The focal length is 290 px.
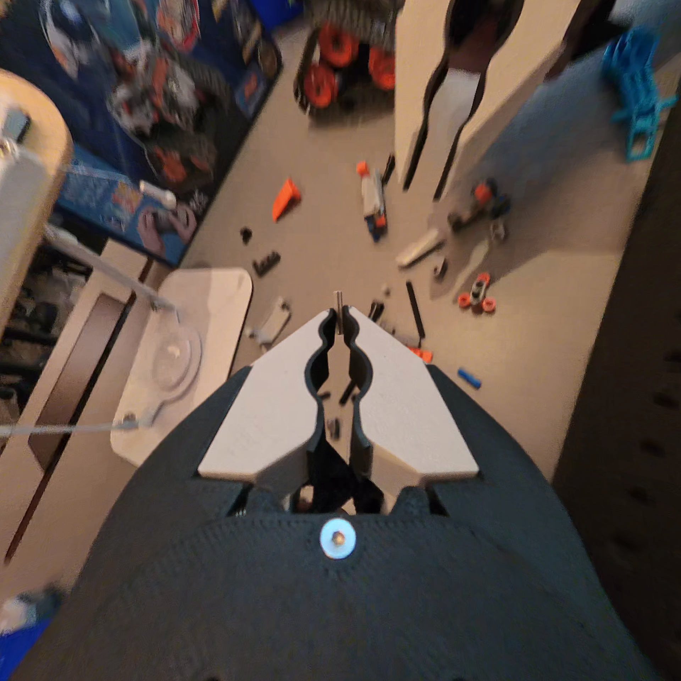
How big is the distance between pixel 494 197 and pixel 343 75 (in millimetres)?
262

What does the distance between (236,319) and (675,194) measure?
327mm

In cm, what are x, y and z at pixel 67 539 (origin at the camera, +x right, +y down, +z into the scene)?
(-31.8, 23.1, 33.2)

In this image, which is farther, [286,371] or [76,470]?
[76,470]

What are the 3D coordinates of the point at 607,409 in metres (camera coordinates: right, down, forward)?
(0.133, 0.034, 0.142)

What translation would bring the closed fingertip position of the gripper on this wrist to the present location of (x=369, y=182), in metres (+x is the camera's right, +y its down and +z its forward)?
(0.024, -0.121, 0.094)

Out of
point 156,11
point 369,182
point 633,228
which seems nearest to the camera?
point 633,228

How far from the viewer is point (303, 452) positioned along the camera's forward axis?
6.8cm

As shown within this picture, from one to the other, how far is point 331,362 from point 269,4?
518mm

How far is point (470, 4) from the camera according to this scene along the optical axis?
0.13m

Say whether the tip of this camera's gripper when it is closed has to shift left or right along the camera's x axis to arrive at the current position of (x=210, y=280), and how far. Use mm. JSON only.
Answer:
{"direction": "left", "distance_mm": 153}

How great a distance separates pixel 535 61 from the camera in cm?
11.0

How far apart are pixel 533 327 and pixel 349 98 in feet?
0.97

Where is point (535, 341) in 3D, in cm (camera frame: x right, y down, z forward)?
(12.1, 0.0, 17.8)

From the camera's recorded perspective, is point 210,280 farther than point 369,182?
Yes

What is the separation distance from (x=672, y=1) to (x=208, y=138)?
1.372ft

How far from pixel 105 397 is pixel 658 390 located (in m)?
0.52

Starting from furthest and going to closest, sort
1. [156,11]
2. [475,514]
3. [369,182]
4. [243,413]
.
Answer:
[156,11] > [369,182] > [243,413] > [475,514]

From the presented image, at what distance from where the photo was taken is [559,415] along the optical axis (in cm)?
16.3

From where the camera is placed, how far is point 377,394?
8.4 centimetres

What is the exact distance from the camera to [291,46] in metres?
0.40

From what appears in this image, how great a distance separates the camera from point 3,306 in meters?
0.18

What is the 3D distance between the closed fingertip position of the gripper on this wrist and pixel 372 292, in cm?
9.4

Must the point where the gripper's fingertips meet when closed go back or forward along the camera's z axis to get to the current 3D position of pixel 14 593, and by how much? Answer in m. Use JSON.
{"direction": "forward", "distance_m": 0.199}

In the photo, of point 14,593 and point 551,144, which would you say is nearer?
point 551,144

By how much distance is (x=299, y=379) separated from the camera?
0.09 m

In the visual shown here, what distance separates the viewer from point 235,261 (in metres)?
0.33
